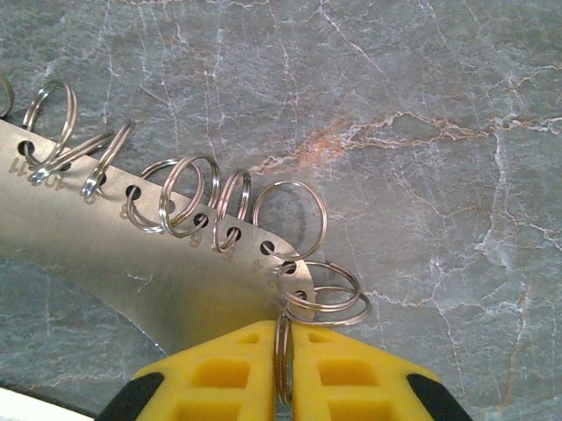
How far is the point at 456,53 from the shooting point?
11.4cm

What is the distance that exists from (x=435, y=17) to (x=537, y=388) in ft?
0.417

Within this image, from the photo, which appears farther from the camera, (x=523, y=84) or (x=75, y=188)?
(x=523, y=84)

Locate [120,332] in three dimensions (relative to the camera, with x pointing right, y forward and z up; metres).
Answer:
(-0.045, 0.094, -0.035)

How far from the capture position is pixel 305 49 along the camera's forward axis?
10.6 cm

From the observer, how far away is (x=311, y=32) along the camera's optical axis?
0.107 metres

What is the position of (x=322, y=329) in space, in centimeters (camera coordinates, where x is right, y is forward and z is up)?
(0.9, 8.4, -3.0)

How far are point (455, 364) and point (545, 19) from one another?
12.3 centimetres

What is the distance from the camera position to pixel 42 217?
0.091 metres

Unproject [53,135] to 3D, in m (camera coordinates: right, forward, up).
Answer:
(-0.064, 0.094, 0.020)

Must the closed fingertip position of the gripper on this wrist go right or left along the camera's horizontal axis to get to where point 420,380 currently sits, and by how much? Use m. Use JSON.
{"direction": "right", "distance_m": 0.024}

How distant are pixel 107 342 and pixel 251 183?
0.059m

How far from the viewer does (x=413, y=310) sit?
0.351 feet

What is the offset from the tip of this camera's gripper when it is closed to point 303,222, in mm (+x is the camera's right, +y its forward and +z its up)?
(5, 10, 31)

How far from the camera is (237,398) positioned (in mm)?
58

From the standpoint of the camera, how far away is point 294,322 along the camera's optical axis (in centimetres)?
8.8

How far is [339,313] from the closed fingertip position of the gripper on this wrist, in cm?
1.9

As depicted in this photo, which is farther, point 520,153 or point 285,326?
point 520,153

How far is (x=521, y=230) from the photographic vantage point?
114mm

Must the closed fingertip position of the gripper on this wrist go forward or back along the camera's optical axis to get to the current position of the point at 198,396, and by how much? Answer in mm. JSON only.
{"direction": "back", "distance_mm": 35}

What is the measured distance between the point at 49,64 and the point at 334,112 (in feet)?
0.271

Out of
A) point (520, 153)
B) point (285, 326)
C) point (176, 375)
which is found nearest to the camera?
point (176, 375)

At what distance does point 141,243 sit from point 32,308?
1.31 inches

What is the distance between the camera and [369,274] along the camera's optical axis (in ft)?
0.346

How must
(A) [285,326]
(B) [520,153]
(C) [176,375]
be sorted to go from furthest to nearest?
(B) [520,153]
(A) [285,326]
(C) [176,375]

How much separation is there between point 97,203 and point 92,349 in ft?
0.131
